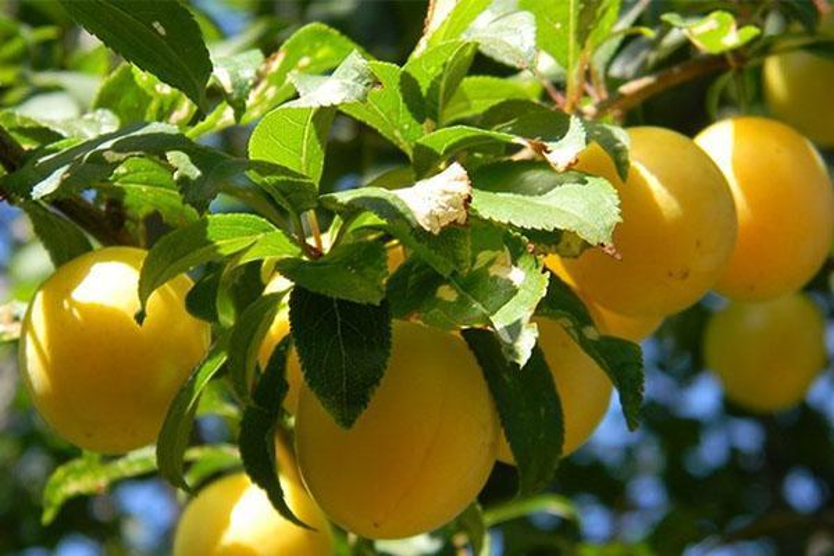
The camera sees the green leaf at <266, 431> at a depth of 0.35 m.
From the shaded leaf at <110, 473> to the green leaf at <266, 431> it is 0.10 m.
